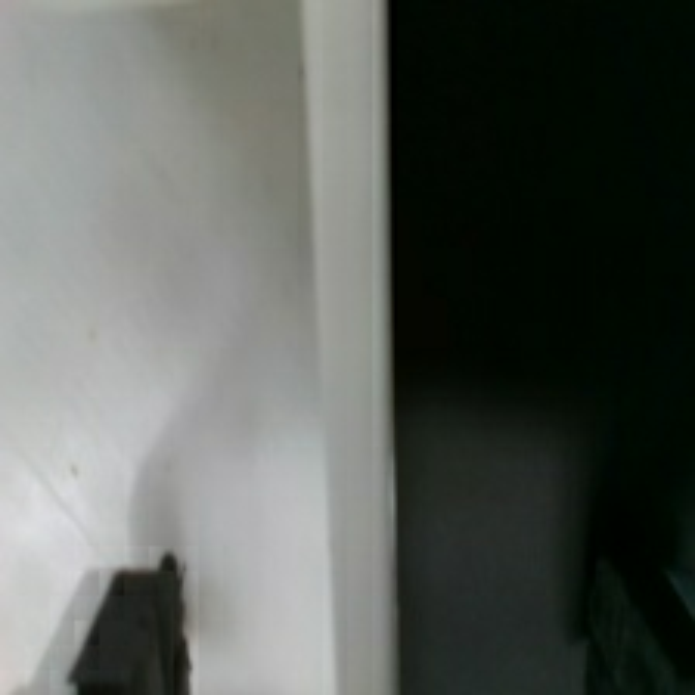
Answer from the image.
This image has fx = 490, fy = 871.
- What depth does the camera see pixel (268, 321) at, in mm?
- approximately 82 millimetres
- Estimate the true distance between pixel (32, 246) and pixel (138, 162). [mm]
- approximately 22 millimetres
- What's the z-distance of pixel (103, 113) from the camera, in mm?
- approximately 77 millimetres
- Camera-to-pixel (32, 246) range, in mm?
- approximately 83 millimetres
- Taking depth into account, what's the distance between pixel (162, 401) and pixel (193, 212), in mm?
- approximately 21 millimetres
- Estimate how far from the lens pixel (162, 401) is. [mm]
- approximately 87 millimetres
